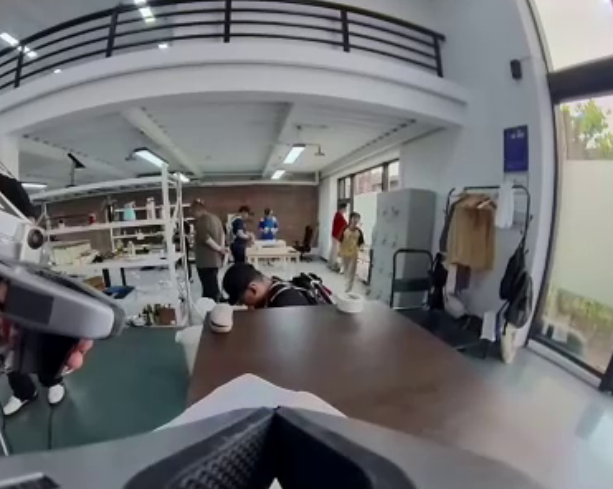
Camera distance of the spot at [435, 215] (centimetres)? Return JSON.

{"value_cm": 345.4}

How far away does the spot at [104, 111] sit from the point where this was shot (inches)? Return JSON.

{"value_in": 82.0}

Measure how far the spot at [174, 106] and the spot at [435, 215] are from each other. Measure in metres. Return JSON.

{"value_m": 3.848}

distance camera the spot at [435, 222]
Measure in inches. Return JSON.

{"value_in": 136.0}

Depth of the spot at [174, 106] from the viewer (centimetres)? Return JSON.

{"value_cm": 295.6}

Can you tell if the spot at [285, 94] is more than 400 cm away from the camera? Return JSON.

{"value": false}

